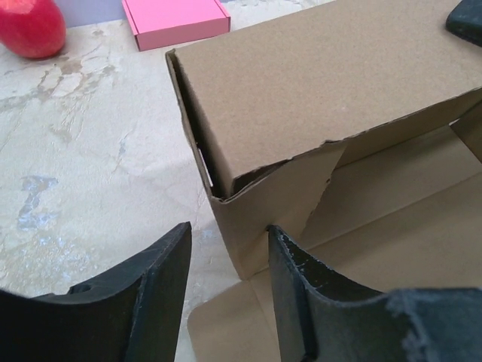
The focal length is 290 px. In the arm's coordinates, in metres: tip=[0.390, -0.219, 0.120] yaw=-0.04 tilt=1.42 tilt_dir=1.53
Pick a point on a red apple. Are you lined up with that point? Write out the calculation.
Red apple: at (32, 24)
Going straight down, the gripper lands at: (229, 231)
Gap right in the image ≈ -0.224 m
Gap up in the image ≈ 0.261 m
Image right, in the arm's axes = (cos(yaw), sin(yaw)) = (cos(-0.04), sin(-0.04)) = (0.999, -0.040)
Image up, in the arm's axes = (-sin(yaw), cos(yaw)) = (0.040, 0.999)
Move = gap right × image right + gap up × image up = -0.224 × (0.999, -0.040) + 0.261 × (0.040, 0.999) = (-0.213, 0.270) m
New position = tip + move = (0.390, -0.219) + (-0.213, 0.270) = (0.177, 0.051) m
Length of the move = √((-0.213)² + 0.270²) = 0.344 m
Lined up (within 0.02 m)? 0.344 ≥ 0.02, so no
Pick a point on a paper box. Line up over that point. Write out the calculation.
Paper box: at (161, 23)
Going straight down, the gripper lands at: (229, 231)
Gap right in the image ≈ -0.097 m
Gap up in the image ≈ 0.318 m
Image right, in the arm's axes = (cos(yaw), sin(yaw)) = (cos(-0.04), sin(-0.04)) = (0.999, -0.040)
Image up, in the arm's axes = (-sin(yaw), cos(yaw)) = (0.040, 0.999)
Move = gap right × image right + gap up × image up = -0.097 × (0.999, -0.040) + 0.318 × (0.040, 0.999) = (-0.084, 0.322) m
New position = tip + move = (0.390, -0.219) + (-0.084, 0.322) = (0.306, 0.103) m
Length of the move = √((-0.084)² + 0.322²) = 0.333 m
Lined up to begin with (within 0.02 m)? 0.333 ≥ 0.02, so no
